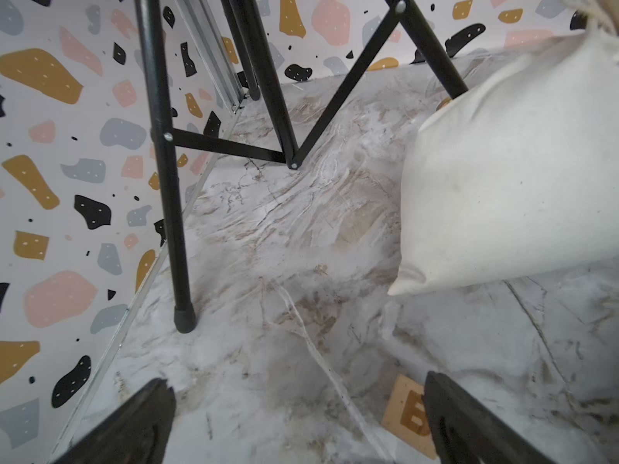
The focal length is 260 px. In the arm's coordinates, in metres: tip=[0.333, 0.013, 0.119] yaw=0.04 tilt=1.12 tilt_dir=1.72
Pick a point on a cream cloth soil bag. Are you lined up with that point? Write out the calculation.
Cream cloth soil bag: pixel (539, 178)
Where the gripper would land if lowered vertically: (334, 415)
Gap right in the image ≈ 0.120 m
Gap up in the image ≈ 0.082 m
Image right, in the arm's axes = (cos(yaw), sin(yaw)) = (cos(0.04), sin(0.04)) = (0.999, 0.040)
Image up, in the arm's axes = (-sin(yaw), cos(yaw)) = (-0.040, 0.999)
Move = gap right * image right + gap up * image up = 0.120 * (0.999, 0.040) + 0.082 * (-0.040, 0.999) = (0.117, 0.087) m
Goal = tip + move = (0.333, 0.013) + (0.117, 0.087) = (0.450, 0.100) m
Distance to move = sqrt(0.117^2 + 0.087^2) = 0.146 m
Lined up (within 0.02 m)? 0.146 >= 0.02, so no
